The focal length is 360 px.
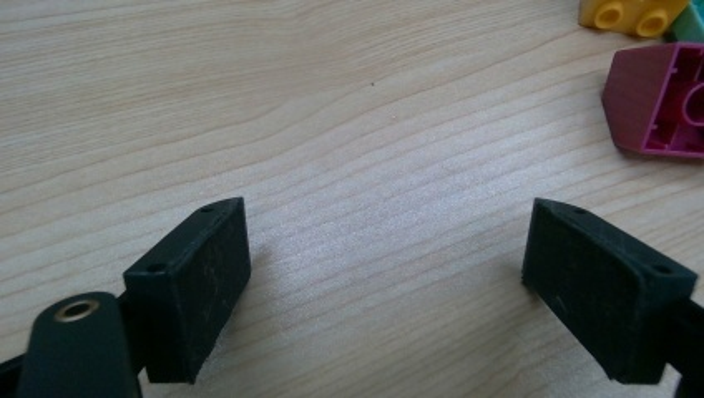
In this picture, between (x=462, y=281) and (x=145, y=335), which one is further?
(x=462, y=281)

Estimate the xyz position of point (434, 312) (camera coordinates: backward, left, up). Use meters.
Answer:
(-0.097, -0.022, -0.031)

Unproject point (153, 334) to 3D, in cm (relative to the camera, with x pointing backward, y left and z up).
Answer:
(-6.2, 3.5, -2.3)

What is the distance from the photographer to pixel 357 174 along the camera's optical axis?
0.118m

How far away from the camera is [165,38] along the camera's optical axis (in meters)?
0.150

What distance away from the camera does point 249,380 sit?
9.0 centimetres

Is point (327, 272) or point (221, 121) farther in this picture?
point (221, 121)

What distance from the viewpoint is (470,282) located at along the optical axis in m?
0.101

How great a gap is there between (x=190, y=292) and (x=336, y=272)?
46 millimetres

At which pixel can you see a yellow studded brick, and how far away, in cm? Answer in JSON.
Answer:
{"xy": [631, 15], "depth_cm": 14.4}

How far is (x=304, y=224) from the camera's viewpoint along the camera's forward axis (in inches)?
4.32

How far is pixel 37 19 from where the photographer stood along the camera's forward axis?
15.6cm

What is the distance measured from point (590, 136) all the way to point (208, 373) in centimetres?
14.1

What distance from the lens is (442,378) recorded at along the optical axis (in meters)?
0.090

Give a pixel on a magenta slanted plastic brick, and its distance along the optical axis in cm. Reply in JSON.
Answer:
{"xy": [660, 101], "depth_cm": 10.7}

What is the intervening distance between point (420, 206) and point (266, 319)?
0.056 m

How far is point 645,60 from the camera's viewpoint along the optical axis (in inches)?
4.45

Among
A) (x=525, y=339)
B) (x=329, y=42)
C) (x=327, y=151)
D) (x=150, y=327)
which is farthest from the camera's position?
(x=329, y=42)

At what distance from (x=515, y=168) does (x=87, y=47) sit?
0.174 m
